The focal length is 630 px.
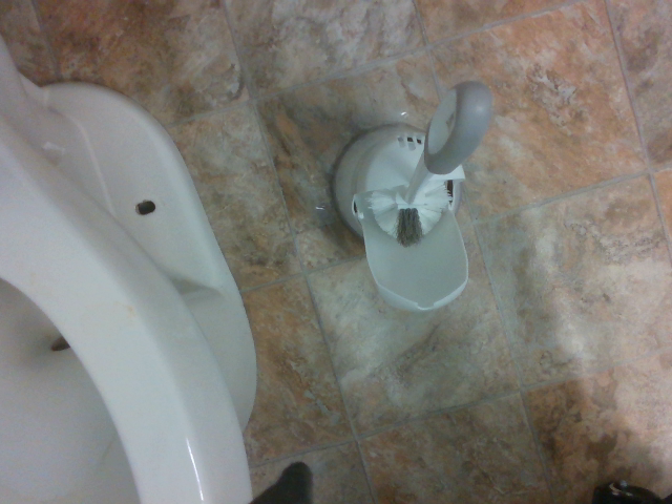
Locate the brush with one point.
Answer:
(452, 130)

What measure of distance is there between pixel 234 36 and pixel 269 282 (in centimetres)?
27.6

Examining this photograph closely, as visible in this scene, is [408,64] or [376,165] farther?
[408,64]

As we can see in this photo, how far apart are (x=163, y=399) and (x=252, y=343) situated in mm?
379

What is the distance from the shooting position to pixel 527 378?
732 millimetres

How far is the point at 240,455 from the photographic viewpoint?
0.393 metres

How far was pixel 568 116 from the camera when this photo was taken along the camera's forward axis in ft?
2.324

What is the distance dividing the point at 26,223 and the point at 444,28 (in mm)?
510

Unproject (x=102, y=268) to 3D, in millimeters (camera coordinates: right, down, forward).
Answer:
(-128, 13, 349)

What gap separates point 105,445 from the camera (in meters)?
0.535

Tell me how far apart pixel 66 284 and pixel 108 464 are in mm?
248

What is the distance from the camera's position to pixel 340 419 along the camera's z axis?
0.737m

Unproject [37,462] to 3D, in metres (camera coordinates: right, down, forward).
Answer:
(-0.256, 0.187, 0.549)

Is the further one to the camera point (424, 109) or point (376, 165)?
point (424, 109)

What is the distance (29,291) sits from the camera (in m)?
0.347

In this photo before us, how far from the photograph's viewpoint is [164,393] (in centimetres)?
34.9

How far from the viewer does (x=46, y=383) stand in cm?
57.8
